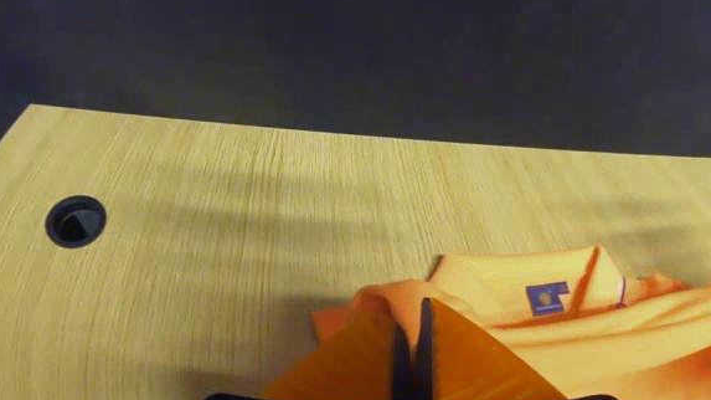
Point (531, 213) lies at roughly 0.34 m from the camera.
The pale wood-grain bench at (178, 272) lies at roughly 0.26 m from the camera.
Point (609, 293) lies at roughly 0.27 m from the camera.
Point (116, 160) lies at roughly 0.31 m from the camera.
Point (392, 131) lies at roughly 0.37 m from the camera.
